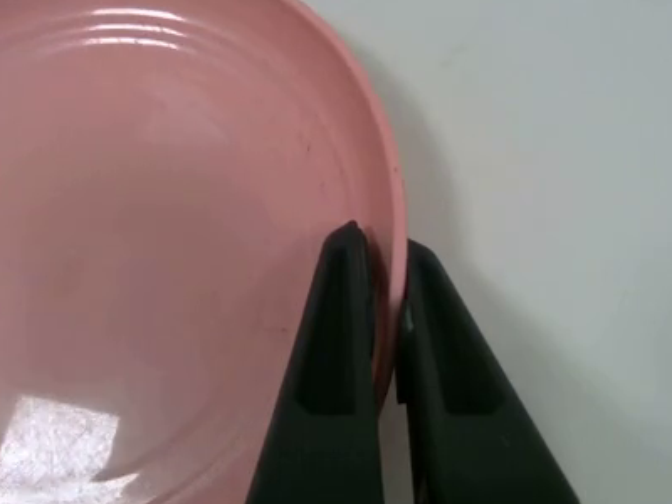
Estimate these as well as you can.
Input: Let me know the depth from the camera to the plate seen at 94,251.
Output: approx. 0.147 m
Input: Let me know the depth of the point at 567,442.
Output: approx. 0.108 m
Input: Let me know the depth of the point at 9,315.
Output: approx. 0.143 m
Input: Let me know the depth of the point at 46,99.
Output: approx. 0.164 m
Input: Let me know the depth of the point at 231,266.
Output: approx. 0.143 m
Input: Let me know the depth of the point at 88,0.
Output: approx. 0.164 m
